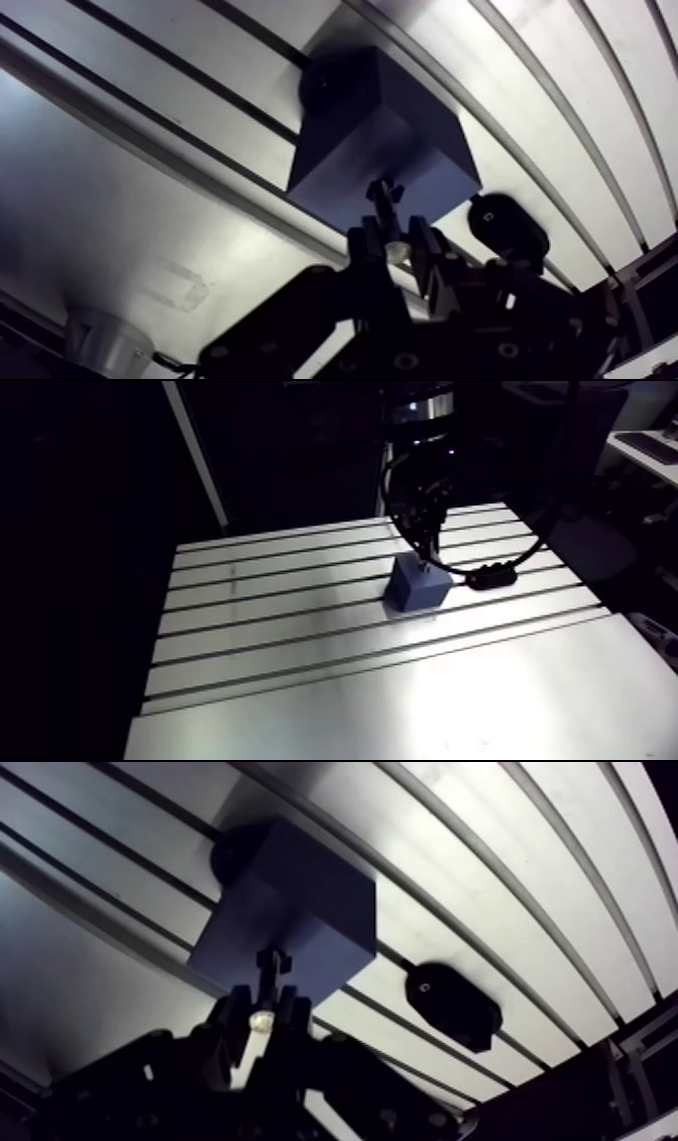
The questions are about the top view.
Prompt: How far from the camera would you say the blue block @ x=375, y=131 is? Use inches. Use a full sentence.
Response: The blue block @ x=375, y=131 has a depth from the camera of 6.8 in.

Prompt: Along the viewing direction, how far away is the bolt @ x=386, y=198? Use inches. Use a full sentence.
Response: The distance from the camera to the bolt @ x=386, y=198 is 7.3 in.

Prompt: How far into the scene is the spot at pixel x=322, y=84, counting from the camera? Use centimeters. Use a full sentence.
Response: Relative to the camera, the spot at pixel x=322, y=84 sits at a depth of 22.2 cm.

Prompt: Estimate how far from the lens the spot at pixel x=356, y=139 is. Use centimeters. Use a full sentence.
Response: Looking through the camera, the spot at pixel x=356, y=139 is about 17.6 cm away.

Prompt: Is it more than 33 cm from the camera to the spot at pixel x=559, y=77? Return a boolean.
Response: False

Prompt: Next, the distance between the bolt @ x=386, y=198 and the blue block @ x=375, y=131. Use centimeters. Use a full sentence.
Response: The bolt @ x=386, y=198 and the blue block @ x=375, y=131 sit about 3.4 cm from each other.

